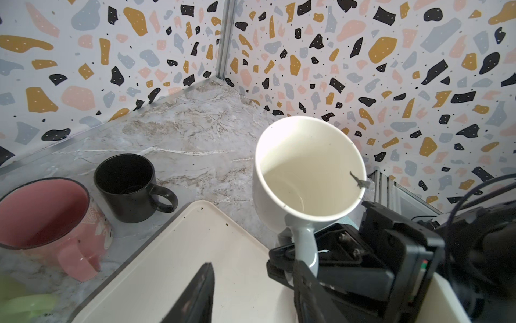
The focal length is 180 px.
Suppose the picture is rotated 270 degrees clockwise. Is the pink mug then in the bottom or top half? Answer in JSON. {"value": "bottom"}
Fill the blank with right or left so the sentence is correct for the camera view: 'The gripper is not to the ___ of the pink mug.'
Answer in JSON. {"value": "left"}
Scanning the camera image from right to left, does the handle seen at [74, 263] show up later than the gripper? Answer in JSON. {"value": "yes"}
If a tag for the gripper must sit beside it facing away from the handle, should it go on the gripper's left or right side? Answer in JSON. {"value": "right"}
